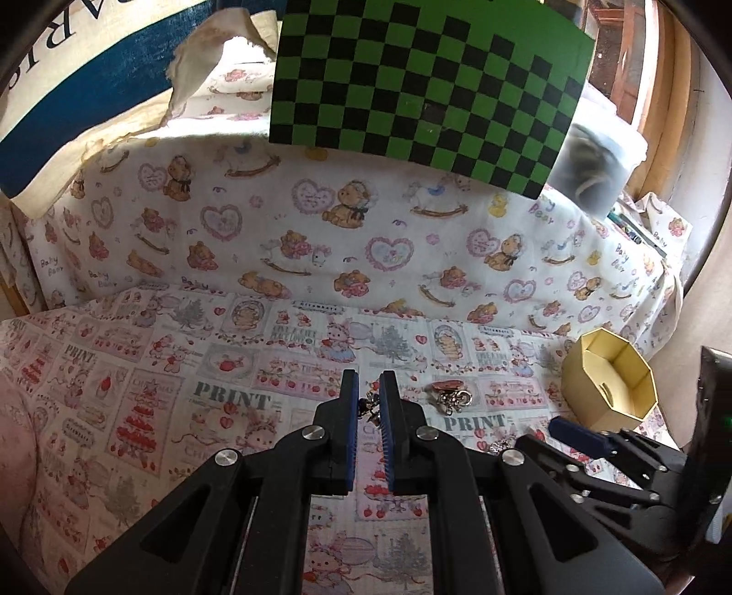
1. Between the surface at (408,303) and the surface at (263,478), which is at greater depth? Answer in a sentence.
The surface at (408,303) is further away.
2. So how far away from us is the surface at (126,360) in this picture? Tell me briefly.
161mm or so.
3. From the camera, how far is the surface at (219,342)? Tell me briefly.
Estimated at 194mm.
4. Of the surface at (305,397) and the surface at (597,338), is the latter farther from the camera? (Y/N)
Y
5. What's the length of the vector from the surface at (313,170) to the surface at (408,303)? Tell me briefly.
Close to 141mm.
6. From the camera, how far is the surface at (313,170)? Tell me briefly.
Estimated at 164mm.
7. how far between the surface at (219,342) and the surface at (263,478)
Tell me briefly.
Best guess: 162mm.
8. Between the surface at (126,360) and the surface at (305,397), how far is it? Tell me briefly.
Just about 153mm.
